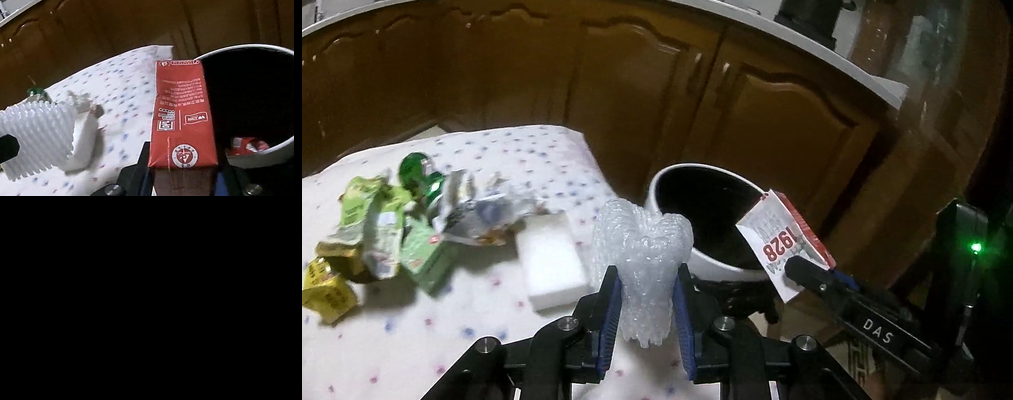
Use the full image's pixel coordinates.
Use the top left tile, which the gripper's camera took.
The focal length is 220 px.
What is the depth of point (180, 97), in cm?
12.4
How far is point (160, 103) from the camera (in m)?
0.121
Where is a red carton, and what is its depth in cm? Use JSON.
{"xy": [181, 122], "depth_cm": 11.0}
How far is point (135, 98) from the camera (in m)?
0.331
